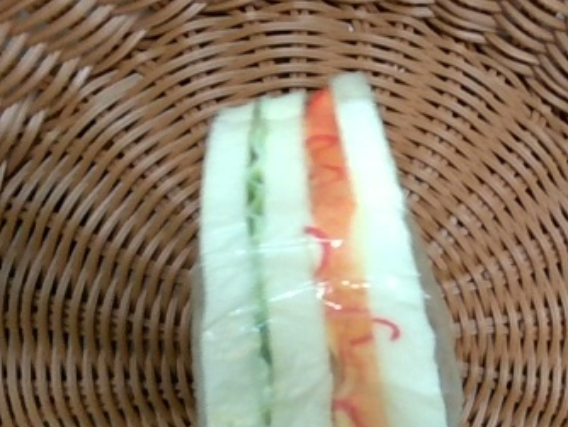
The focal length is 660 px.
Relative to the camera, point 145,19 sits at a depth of 21.1 cm.
